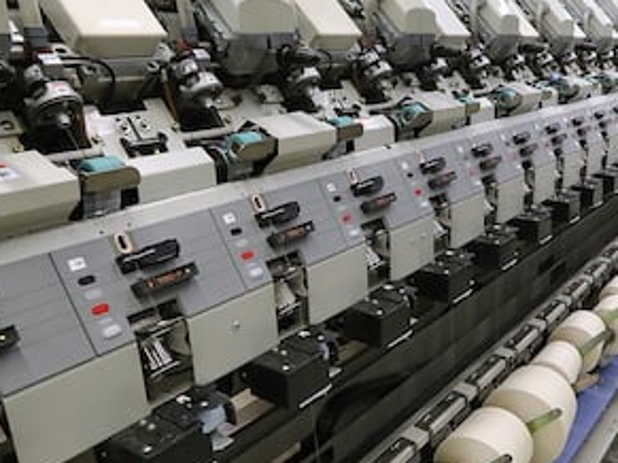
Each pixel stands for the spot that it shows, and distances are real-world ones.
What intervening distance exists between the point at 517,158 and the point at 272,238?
1723 millimetres

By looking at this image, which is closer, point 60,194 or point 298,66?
point 60,194

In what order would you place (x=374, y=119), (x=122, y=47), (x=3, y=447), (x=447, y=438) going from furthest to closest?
(x=374, y=119) > (x=447, y=438) > (x=122, y=47) > (x=3, y=447)

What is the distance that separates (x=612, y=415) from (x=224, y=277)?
6.52 feet

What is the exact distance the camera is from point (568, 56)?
4.45 meters

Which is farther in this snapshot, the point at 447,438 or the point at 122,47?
the point at 447,438

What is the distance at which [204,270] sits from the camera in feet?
5.76

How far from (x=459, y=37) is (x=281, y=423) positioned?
6.41 ft

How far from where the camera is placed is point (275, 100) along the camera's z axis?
2363 mm

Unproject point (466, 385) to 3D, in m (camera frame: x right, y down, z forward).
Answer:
(0.60, 0.58, 2.40)

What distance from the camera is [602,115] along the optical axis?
420 cm

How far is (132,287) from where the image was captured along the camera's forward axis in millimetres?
1605

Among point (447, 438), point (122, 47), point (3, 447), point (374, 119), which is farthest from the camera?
point (374, 119)

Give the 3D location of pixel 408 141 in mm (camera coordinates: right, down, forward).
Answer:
(415, -369, 2650)

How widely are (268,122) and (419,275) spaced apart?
0.82 metres

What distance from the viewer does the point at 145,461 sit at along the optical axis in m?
1.42

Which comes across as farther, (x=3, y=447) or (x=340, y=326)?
(x=340, y=326)

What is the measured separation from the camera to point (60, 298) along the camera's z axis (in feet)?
4.88

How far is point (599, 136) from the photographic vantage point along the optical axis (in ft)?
13.3

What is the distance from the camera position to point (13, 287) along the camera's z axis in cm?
143

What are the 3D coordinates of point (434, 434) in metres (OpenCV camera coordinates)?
(0.43, 0.68, 2.15)

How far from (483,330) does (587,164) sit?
1494mm

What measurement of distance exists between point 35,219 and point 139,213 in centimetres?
27
